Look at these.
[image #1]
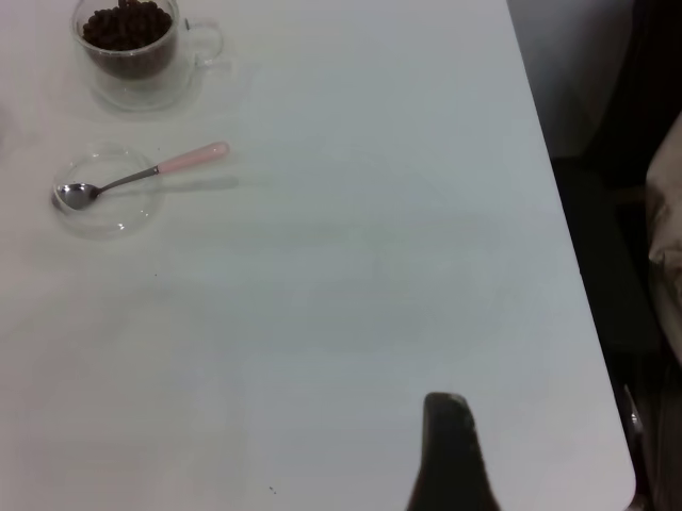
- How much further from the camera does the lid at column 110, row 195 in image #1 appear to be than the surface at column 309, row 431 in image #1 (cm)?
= 8.9
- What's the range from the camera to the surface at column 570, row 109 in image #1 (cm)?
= 103.7
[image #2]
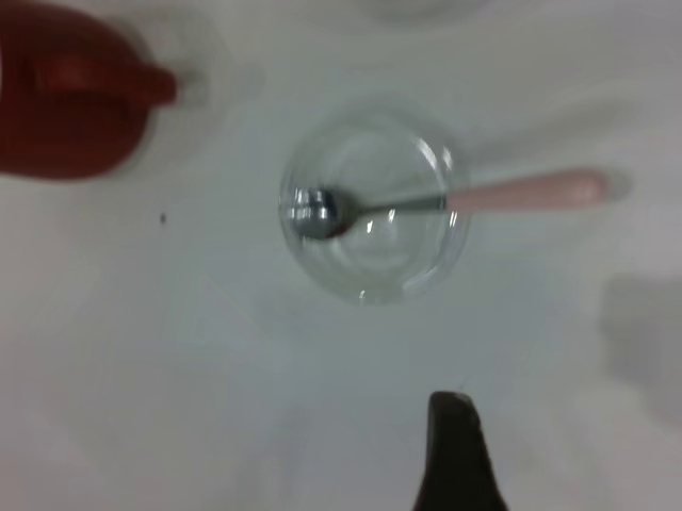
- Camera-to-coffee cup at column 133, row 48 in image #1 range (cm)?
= 55.0
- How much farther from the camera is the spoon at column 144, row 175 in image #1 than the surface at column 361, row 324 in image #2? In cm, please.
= 25.2
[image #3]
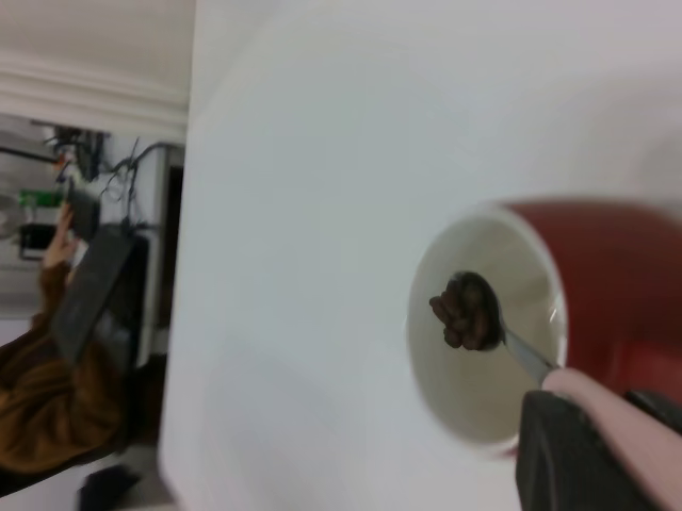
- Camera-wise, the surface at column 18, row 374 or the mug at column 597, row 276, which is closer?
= mug at column 597, row 276
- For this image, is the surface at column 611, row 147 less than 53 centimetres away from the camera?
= yes
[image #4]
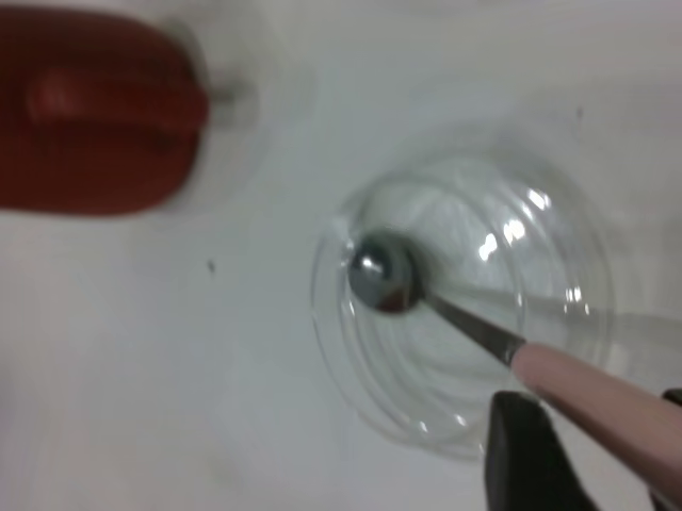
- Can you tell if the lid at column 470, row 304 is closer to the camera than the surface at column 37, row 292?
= yes
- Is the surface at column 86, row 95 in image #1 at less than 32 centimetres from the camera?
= no
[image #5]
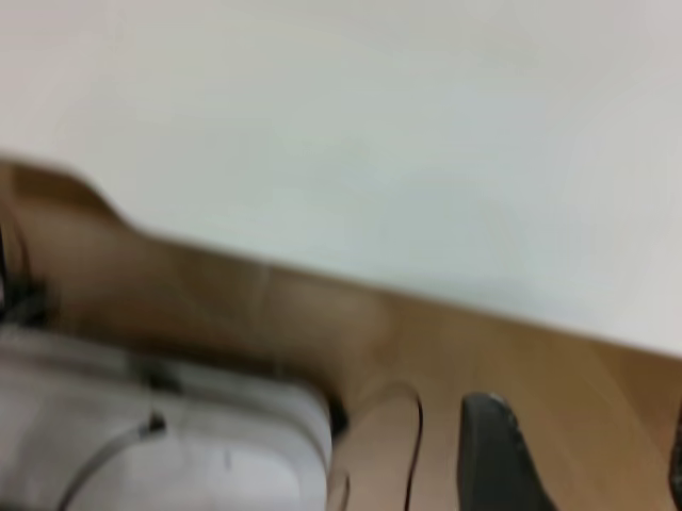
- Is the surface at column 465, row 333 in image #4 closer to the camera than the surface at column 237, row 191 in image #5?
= yes
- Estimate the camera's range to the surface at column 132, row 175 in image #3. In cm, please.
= 133.8
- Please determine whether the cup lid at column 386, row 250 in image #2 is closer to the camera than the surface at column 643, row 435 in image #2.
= no
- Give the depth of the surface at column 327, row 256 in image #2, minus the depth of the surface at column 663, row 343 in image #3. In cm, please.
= 13.7
